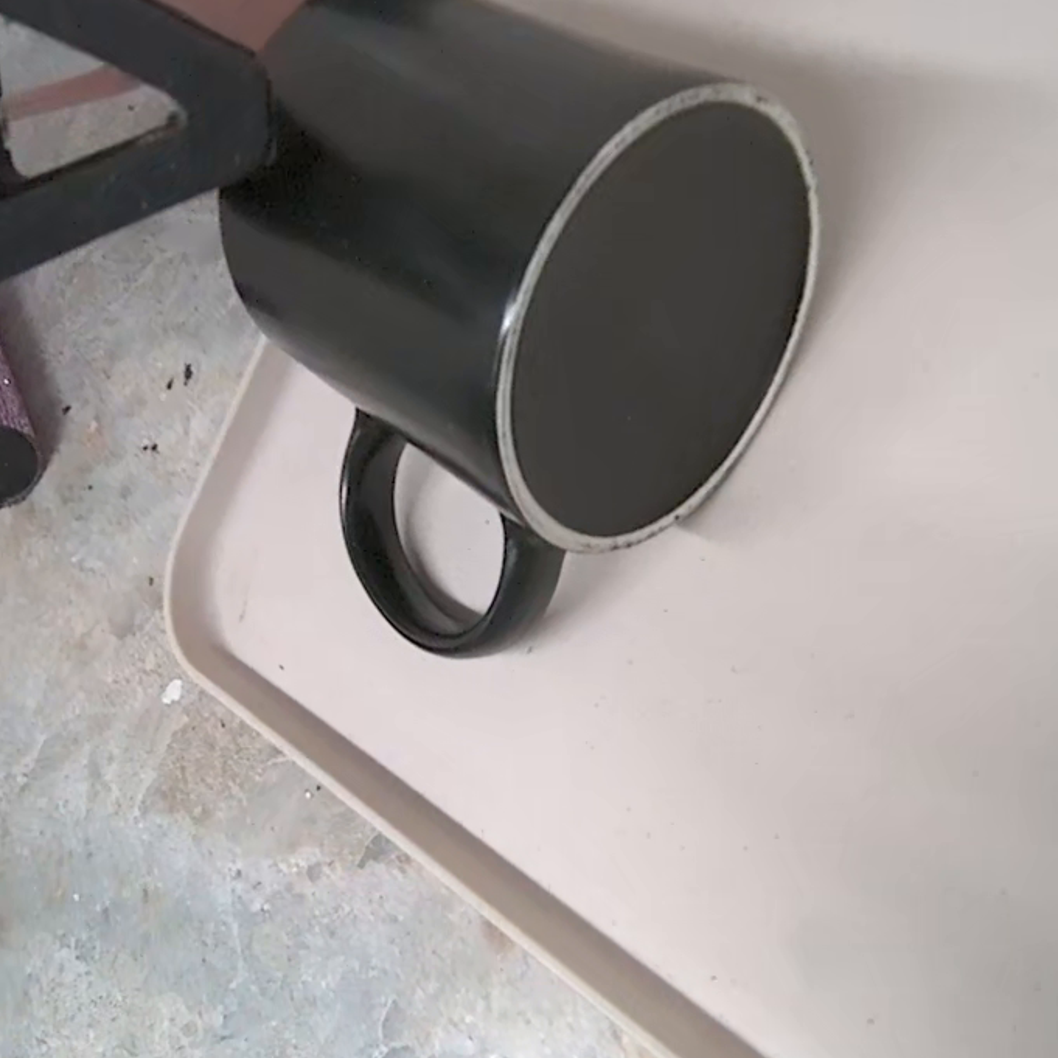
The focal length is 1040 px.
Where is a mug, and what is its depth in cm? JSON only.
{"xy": [525, 230], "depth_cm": 16.6}
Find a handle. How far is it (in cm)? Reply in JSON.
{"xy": [401, 594], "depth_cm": 25.3}
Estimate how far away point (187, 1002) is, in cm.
28.3
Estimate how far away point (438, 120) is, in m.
0.180
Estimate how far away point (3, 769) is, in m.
0.359
